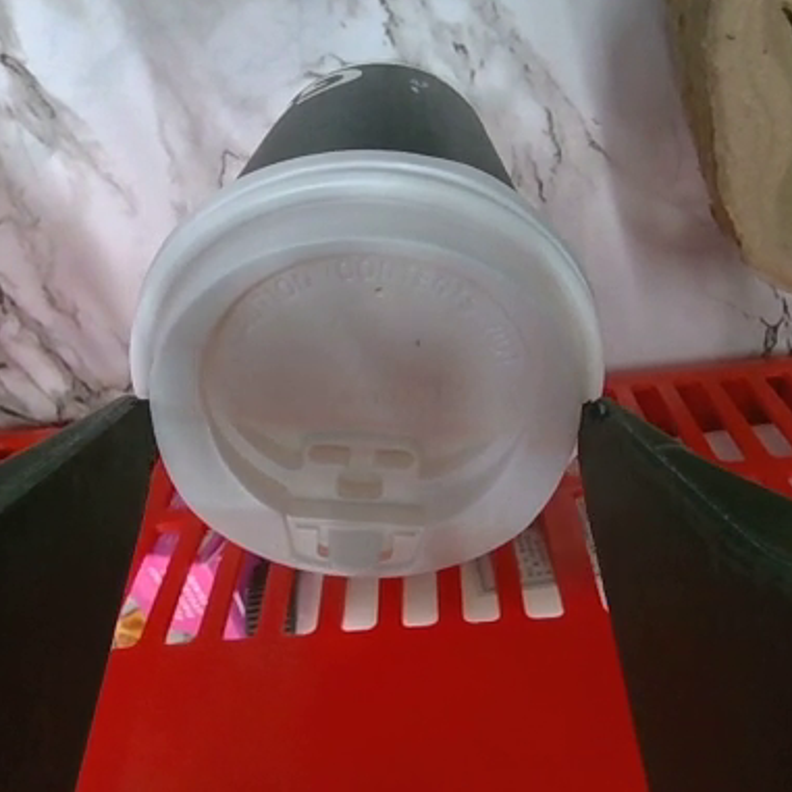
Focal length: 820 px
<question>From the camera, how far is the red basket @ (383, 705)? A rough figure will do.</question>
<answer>about 18 centimeters</answer>
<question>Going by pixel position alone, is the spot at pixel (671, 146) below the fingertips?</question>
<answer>no</answer>
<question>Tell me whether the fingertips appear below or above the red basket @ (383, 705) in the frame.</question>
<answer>above</answer>
